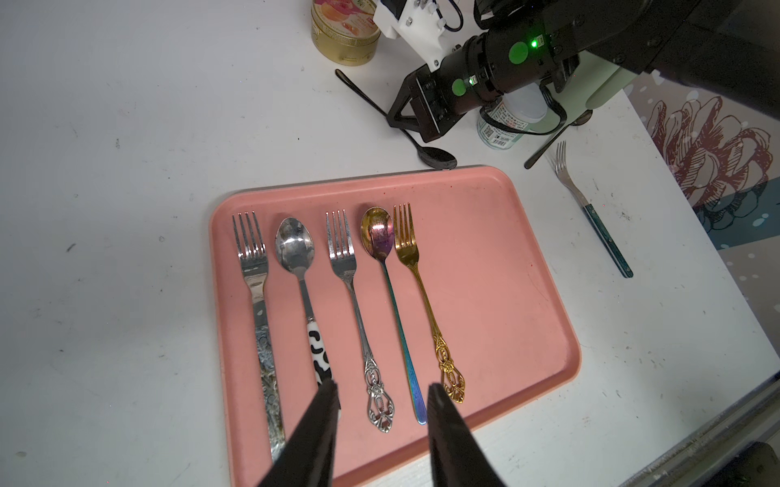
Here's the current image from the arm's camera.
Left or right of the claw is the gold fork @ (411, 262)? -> Right, I think.
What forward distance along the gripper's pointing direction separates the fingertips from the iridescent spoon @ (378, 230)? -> Around 21 centimeters to go.
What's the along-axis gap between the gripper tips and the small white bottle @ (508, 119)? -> 34 centimeters along the approach axis.
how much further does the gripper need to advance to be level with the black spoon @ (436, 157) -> It's 31 centimeters.
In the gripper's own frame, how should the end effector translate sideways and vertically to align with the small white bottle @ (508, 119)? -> Move 17 centimeters right and 5 centimeters up.
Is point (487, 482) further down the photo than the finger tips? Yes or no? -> Yes.
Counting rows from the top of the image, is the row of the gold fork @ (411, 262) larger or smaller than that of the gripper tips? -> The row number is smaller for the gold fork @ (411, 262).
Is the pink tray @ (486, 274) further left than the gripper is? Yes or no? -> no
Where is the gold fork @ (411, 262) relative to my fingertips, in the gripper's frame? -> The fingertips will meet the gold fork @ (411, 262) after a gripper-frame move of 3 centimeters right, 8 centimeters down and 21 centimeters forward.
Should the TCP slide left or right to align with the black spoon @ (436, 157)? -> I'm going with right.
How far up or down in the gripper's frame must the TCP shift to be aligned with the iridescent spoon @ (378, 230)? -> Go 4 centimeters down.
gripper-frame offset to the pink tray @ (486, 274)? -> The gripper should go 13 centimeters right, 10 centimeters down and 22 centimeters forward.
